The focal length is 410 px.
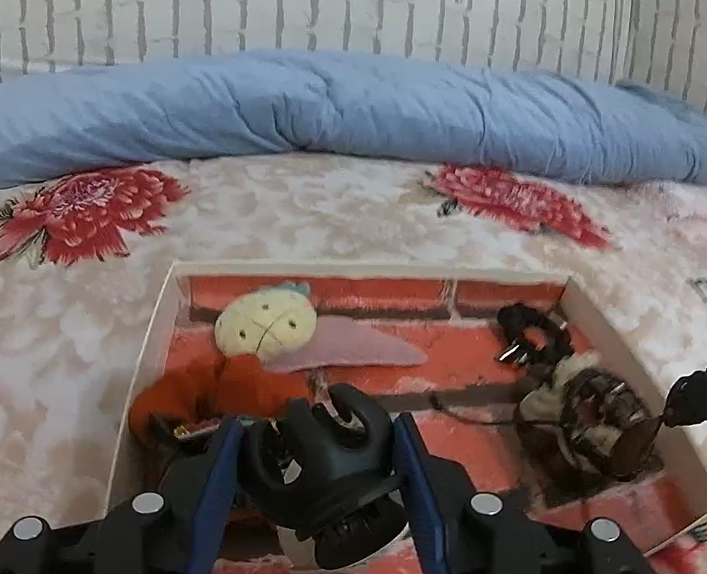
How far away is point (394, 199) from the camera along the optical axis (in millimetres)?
498

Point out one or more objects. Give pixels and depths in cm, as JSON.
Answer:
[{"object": "pink felt strip", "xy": [350, 353], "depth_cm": 24.3}, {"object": "shallow tray", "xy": [473, 438], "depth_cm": 22.1}, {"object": "cream plush clip", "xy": [266, 319], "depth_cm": 22.0}, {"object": "rolled blue quilt", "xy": [289, 111], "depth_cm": 55.7}]

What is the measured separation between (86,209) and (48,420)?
306 mm

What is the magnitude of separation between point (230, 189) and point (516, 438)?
402 mm

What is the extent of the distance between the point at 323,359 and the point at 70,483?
6.17 inches

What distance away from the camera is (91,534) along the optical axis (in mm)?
61

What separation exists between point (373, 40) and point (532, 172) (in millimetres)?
531

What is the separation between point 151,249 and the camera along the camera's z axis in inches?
13.81

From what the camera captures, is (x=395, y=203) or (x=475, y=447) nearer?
(x=475, y=447)

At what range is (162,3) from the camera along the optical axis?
2.374 ft

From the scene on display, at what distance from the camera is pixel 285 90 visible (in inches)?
21.76

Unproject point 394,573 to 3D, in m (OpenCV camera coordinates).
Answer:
(0.021, 0.125, 0.151)

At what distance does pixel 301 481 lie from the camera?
0.099 m

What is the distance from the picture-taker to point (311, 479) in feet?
0.322

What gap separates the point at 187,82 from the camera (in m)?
0.526

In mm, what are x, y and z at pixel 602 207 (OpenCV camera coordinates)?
(442, -148, 633)

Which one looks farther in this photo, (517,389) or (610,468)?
(517,389)

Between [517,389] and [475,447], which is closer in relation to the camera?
[475,447]
